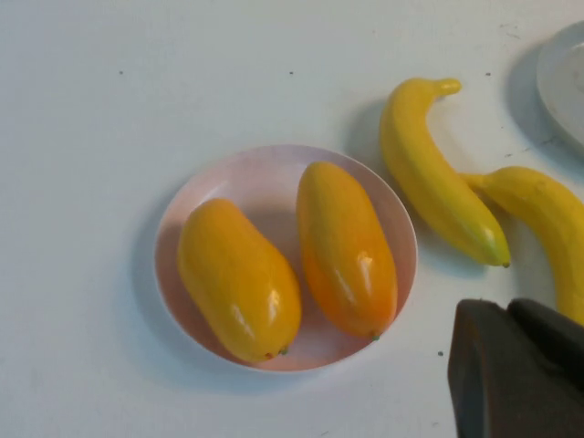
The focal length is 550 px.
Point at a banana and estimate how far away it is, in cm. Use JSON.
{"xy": [432, 186], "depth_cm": 39.5}
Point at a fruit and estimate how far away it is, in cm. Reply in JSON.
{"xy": [242, 283], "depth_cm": 33.4}
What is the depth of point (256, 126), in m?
0.477
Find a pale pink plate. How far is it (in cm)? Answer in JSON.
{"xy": [258, 178], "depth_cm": 43.7}
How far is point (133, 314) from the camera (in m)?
0.384
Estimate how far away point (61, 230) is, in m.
0.422
